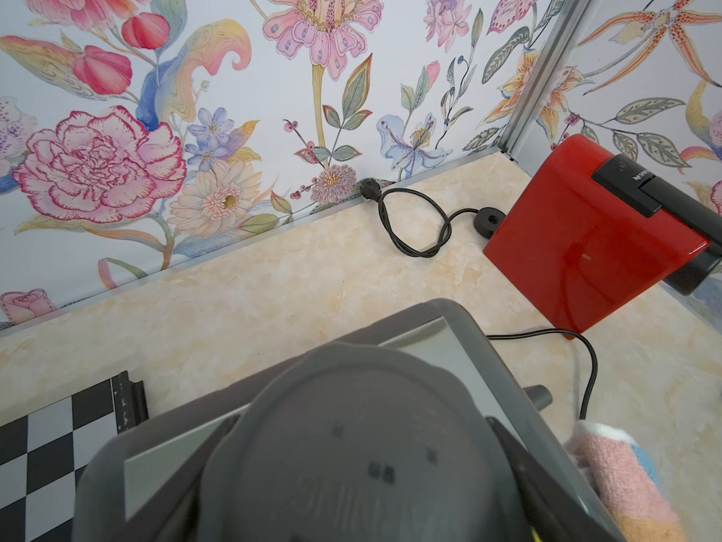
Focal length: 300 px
In this picture, the checkerboard at pixel (7, 478) is positioned, with respect to the red coffee machine at pixel (599, 232), to the left.
Looking at the image, the red coffee machine at pixel (599, 232) is positioned relative to the checkerboard at pixel (7, 478) in this vertical direction: up.
